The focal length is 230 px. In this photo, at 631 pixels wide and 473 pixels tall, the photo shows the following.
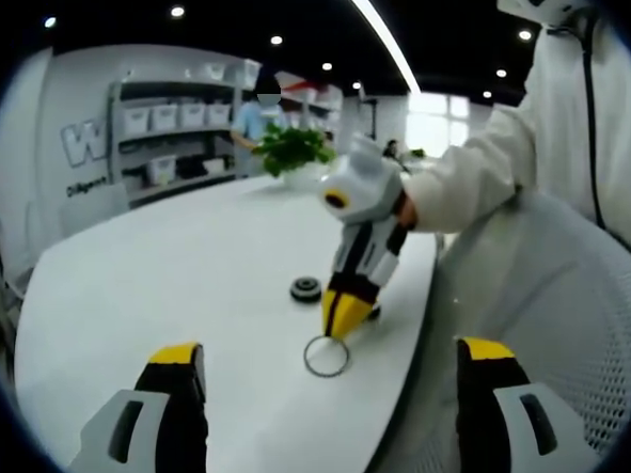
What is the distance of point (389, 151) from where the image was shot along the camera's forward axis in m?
4.415

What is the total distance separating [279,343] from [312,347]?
37mm

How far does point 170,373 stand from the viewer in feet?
0.212

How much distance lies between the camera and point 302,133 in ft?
2.923

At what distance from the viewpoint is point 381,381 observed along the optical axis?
0.579 feet

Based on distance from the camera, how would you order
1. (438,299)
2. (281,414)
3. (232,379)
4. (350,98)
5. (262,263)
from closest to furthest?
(281,414), (232,379), (438,299), (262,263), (350,98)

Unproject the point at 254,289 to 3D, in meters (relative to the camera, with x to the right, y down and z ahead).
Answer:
(-0.090, 0.078, 0.321)

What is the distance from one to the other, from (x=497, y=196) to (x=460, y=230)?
7.0 centimetres

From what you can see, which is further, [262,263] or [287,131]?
[287,131]

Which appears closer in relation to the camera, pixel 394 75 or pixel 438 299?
pixel 438 299

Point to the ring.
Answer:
[326, 356]

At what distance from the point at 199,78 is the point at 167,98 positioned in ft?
1.731

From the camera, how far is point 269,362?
0.661 ft

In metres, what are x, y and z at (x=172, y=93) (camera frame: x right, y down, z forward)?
(-1.619, -1.592, 1.788)

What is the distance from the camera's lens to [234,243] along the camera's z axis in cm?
47.5

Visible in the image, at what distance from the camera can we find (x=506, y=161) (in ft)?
0.676

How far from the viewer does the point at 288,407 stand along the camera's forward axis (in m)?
0.155

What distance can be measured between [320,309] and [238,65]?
9.747 ft

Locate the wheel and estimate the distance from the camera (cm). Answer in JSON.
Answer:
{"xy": [305, 289], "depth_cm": 29.3}
